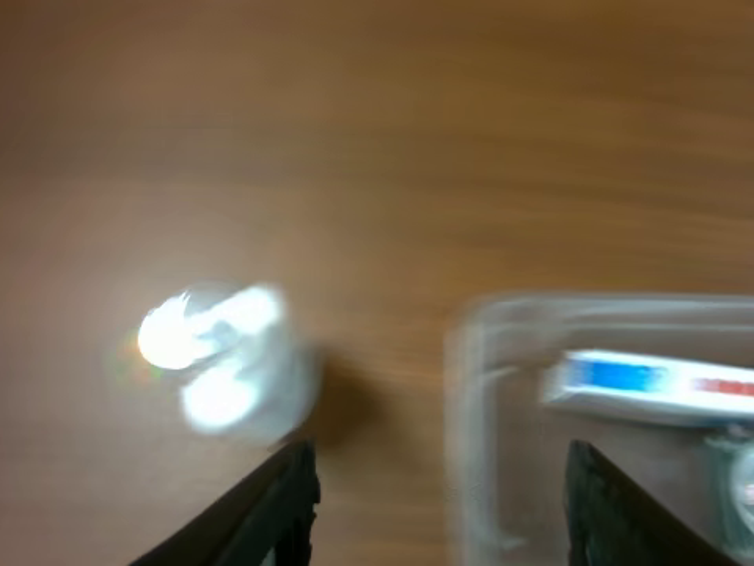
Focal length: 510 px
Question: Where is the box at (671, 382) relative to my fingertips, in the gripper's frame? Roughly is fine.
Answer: 12 centimetres to the right; 9 centimetres down; 15 centimetres forward

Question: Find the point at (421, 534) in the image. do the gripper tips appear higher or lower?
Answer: higher

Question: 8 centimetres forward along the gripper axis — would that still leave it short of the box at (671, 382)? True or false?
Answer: true

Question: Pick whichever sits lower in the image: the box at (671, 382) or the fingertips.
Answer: the fingertips

